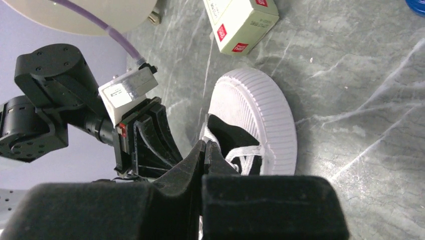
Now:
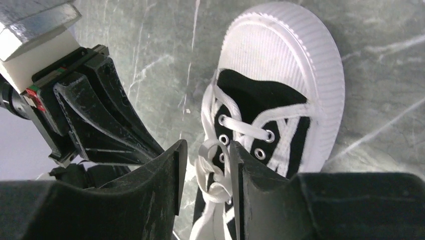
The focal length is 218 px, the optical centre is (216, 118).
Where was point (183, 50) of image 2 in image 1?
[197, 97]
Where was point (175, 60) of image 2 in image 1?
[191, 104]
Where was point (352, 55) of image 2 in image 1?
[305, 119]
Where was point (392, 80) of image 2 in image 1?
[331, 143]
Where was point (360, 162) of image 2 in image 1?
hidden
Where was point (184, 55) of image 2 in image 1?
[197, 101]
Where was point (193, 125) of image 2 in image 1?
hidden
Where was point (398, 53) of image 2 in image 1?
[333, 123]
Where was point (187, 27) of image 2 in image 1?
[200, 80]
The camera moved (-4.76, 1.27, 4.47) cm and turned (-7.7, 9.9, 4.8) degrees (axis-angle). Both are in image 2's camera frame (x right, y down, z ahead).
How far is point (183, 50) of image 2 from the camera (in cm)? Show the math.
Same point in image 1: (197, 97)
Lens distortion: small
Without the rotation = (197, 97) rotated by (7.7, -9.9, -4.8) degrees = (154, 69)
Disparity in x = 154 - 183 = -29 px
Pixels from centre = 154 - 216 = -62 px
Depth = (focal length * move right - pixels from centre * move ahead) / disparity = (218 * (-4.76) - (-62) * 4.47) / (-29) = (-1037.68 - (-277.14)) / (-29) = -760.54 / (-29) = 26.2 cm
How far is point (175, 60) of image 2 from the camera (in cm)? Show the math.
Same point in image 1: (191, 104)
Lens distortion: small
Without the rotation = (191, 104) rotated by (7.7, -9.9, -4.8) degrees = (148, 77)
Disparity in x = 148 - 175 = -27 px
Pixels from centre = 148 - 216 = -68 px
Depth = (focal length * move right - pixels from centre * move ahead) / disparity = (218 * (-4.76) - (-68) * 4.47) / (-27) = (-1037.68 - (-303.96)) / (-27) = -733.72 / (-27) = 27.2 cm
